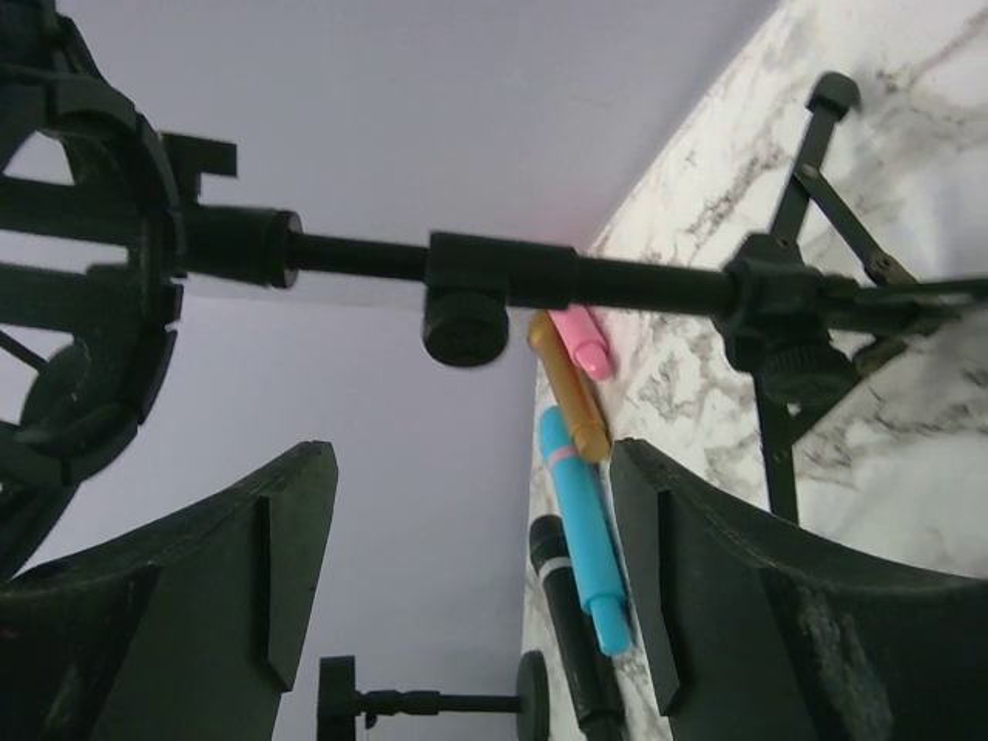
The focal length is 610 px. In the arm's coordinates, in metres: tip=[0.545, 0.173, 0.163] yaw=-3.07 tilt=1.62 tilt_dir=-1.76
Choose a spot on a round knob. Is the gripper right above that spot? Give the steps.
Round knob: pixel (465, 324)
Where the gripper would land: right of the picture
Error right in the picture ≈ 0.023 m, ignoring height (the point only appears left of the landing spot because of the viewpoint)
Error up in the picture ≈ 0.022 m
Picture right, in the arm's axes = (cos(yaw), sin(yaw)) = (cos(-3.07), sin(-3.07)) = (-0.997, -0.072)
Picture up, in the arm's axes = (-sin(yaw), cos(yaw)) = (0.072, -0.997)
Move = error right * picture right + error up * picture up = 0.023 * (-0.997, -0.072) + 0.022 * (0.072, -0.997) = (-0.021, -0.024) m
Target = tip + move = (0.545, 0.173) + (-0.021, -0.024) = (0.524, 0.149) m
Distance to move = sqrt((-0.021)^2 + (-0.024)^2) = 0.032 m
Lined up (within 0.02 m)? 0.032 >= 0.02, so no
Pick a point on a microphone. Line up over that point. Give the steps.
Microphone: pixel (588, 670)
Where the gripper would land: right of the picture
Error right in the picture ≈ -0.302 m
Error up in the picture ≈ 0.124 m
Picture right, in the arm's axes = (cos(yaw), sin(yaw)) = (cos(-3.07), sin(-3.07)) = (-0.997, -0.072)
Picture up, in the arm's axes = (-sin(yaw), cos(yaw)) = (0.072, -0.997)
Move = error right * picture right + error up * picture up = -0.302 * (-0.997, -0.072) + 0.124 * (0.072, -0.997) = (0.310, -0.102) m
Target = tip + move = (0.545, 0.173) + (0.310, -0.102) = (0.855, 0.071) m
Distance to move = sqrt(0.310^2 + (-0.102)^2) = 0.326 m
Lined up to begin with (within 0.02 m)? 0.326 >= 0.02, so no
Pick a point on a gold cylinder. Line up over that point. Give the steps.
Gold cylinder: pixel (571, 389)
Where the gripper would land: right of the picture
Error right in the picture ≈ -0.202 m
Error up in the picture ≈ 0.327 m
Picture right, in the arm's axes = (cos(yaw), sin(yaw)) = (cos(-3.07), sin(-3.07)) = (-0.997, -0.072)
Picture up, in the arm's axes = (-sin(yaw), cos(yaw)) = (0.072, -0.997)
Move = error right * picture right + error up * picture up = -0.202 * (-0.997, -0.072) + 0.327 * (0.072, -0.997) = (0.225, -0.311) m
Target = tip + move = (0.545, 0.173) + (0.225, -0.311) = (0.770, -0.138) m
Distance to move = sqrt(0.225^2 + (-0.311)^2) = 0.384 m
Lined up to begin with (within 0.02 m)? 0.384 >= 0.02, so no
